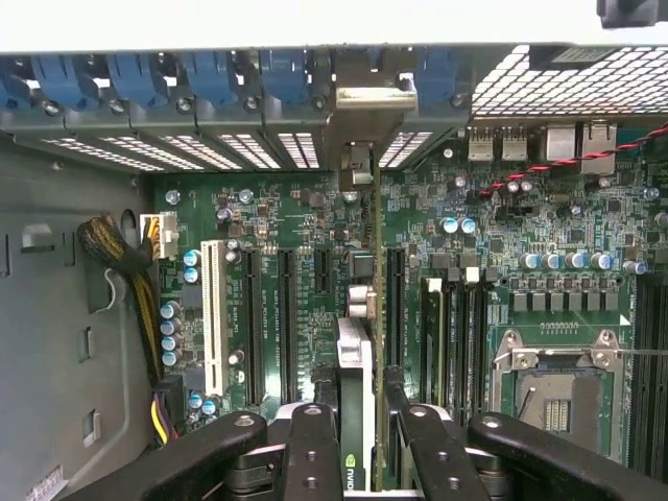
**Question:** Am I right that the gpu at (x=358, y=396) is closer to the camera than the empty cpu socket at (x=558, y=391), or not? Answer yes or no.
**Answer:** Yes.

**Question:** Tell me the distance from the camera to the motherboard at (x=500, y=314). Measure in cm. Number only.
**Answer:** 23.6

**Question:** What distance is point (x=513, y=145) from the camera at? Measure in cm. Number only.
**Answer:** 21.3

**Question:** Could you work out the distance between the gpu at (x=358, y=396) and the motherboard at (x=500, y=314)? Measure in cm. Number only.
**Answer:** 13.8

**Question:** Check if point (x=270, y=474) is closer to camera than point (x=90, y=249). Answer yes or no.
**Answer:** Yes.

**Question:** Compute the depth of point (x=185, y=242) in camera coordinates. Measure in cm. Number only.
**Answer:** 23.4

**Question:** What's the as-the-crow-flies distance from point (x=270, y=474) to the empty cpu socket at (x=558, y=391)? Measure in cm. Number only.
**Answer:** 20.6

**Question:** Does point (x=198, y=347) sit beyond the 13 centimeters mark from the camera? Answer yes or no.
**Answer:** Yes.

